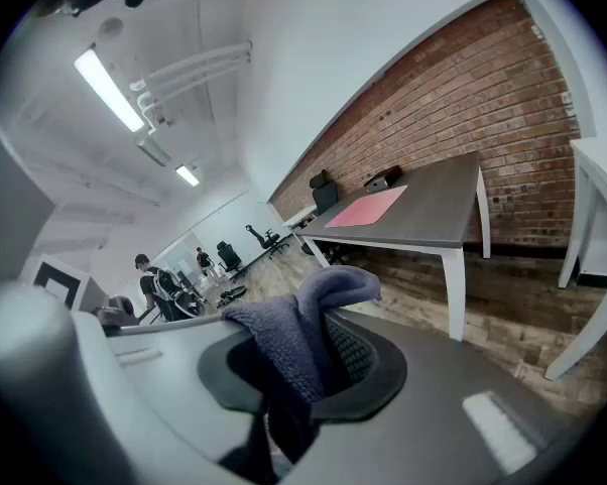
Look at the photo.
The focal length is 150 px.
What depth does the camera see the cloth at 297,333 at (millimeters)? The range from the camera to the cloth at 297,333 is 84 millimeters.
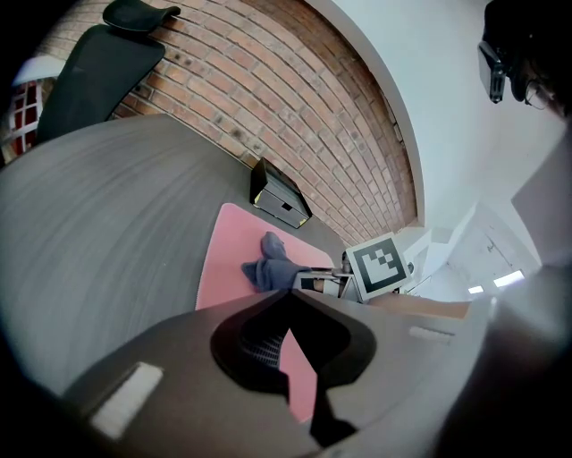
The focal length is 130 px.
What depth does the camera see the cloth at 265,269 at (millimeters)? The range from the camera to the cloth at 265,269 is 217 millimeters.
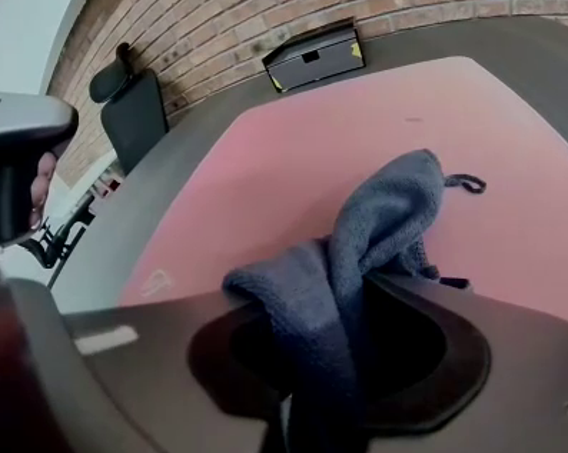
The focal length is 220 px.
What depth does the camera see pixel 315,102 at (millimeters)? The range from the camera to pixel 315,102 is 301 millimeters.
